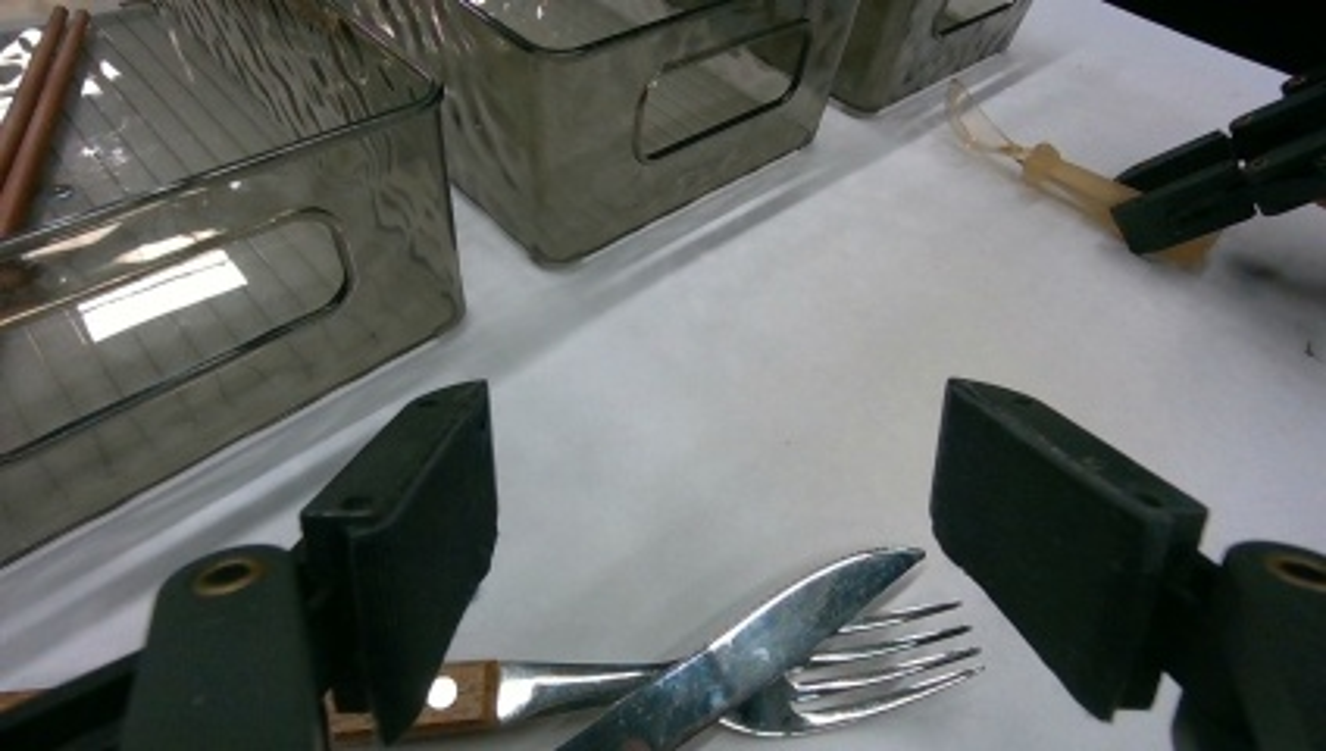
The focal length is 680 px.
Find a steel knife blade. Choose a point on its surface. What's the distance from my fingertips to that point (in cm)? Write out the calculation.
Where the fingertips would meet: pixel (720, 421), depth: about 11.4 cm
Steel knife blade: pixel (752, 649), depth: about 15.7 cm
Forward = object depth - fingertip depth = 15.7 - 11.4 = 4.3 cm
Right of the fingertips: about 1.1 cm
Down from the fingertips: about 5.6 cm
Straight-line distance = sqrt(forward^2 + right^2 + down^2) = sqrt(4.3^2 + 1.1^2 + 5.6^2) = 7.1 cm
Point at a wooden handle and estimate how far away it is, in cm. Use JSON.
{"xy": [461, 696], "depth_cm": 13.8}
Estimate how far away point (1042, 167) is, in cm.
29.9
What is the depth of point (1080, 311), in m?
0.253
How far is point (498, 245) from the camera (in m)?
0.237
